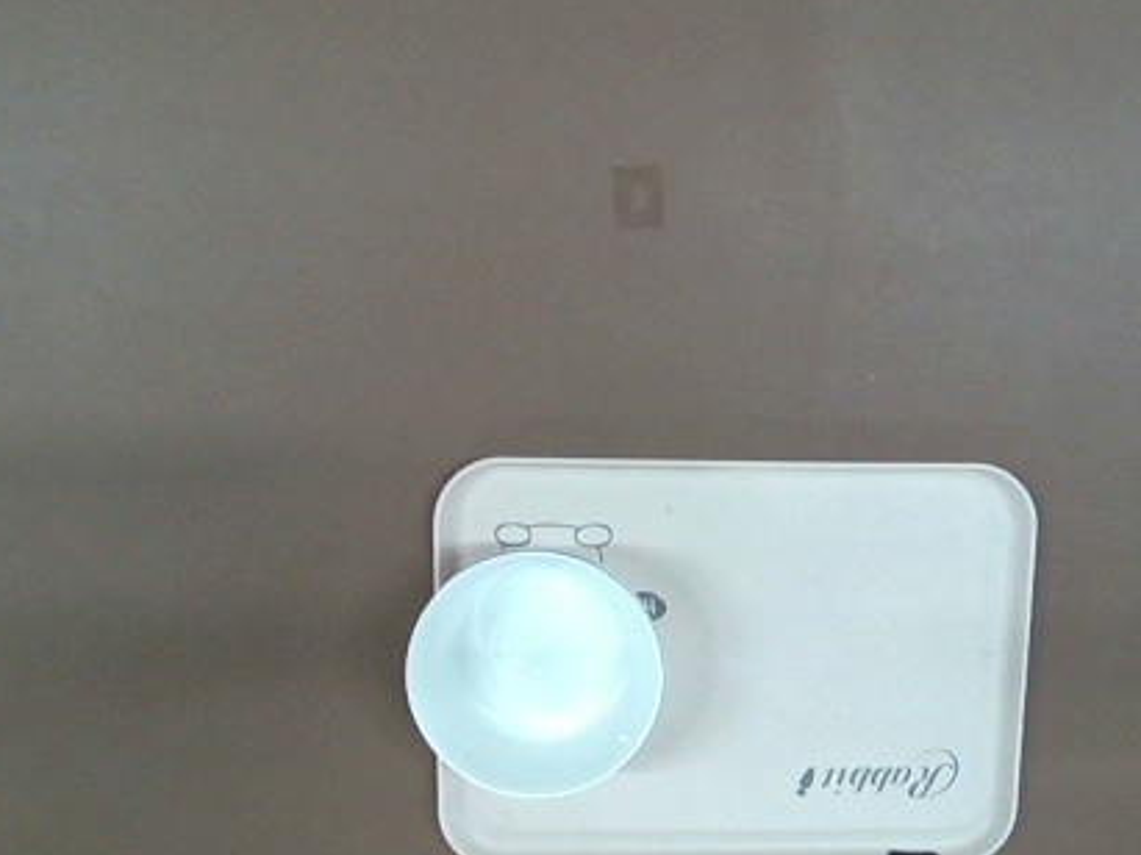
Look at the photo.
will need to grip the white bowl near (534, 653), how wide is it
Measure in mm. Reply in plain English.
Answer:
A grasp on the white bowl near (534, 653) requires a jaw opening of about 119 millimeters.
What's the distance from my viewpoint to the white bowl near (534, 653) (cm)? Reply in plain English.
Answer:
Relative to the camera, the white bowl near (534, 653) sits at a depth of 54 centimeters.
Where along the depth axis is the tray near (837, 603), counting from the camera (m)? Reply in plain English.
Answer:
From the viewpoint of this photo, the tray near (837, 603) is 0.56 meters away.
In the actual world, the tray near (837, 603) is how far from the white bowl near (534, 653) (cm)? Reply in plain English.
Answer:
The distance separating the tray near (837, 603) and the white bowl near (534, 653) is roughly 16 centimeters.
